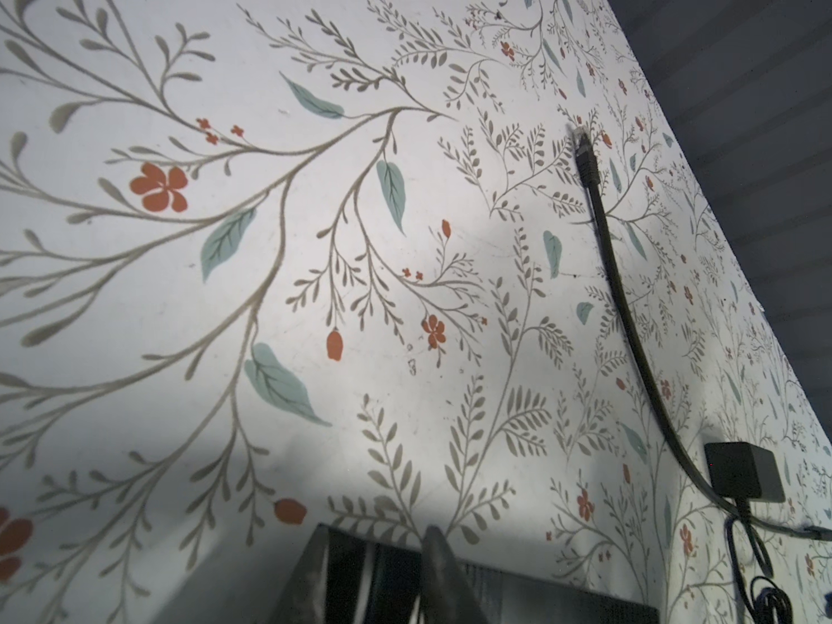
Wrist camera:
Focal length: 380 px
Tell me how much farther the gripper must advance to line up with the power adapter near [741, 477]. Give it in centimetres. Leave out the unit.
12.5
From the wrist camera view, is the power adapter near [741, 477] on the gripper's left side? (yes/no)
No
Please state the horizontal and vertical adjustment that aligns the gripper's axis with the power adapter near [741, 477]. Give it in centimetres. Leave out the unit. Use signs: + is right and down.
[25.3, 11.0]
